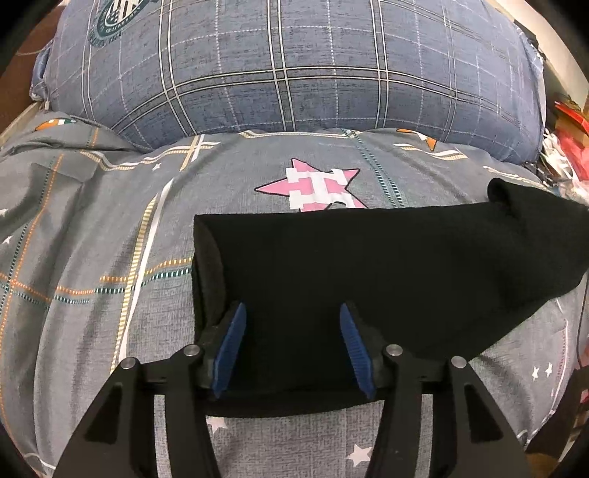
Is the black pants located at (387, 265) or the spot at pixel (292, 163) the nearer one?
the black pants located at (387, 265)
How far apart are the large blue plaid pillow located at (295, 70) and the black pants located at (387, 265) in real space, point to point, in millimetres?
~275 mm
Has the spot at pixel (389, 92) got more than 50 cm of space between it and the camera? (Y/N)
N
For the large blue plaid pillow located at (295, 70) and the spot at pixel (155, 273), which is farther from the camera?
the large blue plaid pillow located at (295, 70)
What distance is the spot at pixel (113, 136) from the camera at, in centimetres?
~24 cm
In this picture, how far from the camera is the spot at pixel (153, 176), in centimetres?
~22 cm
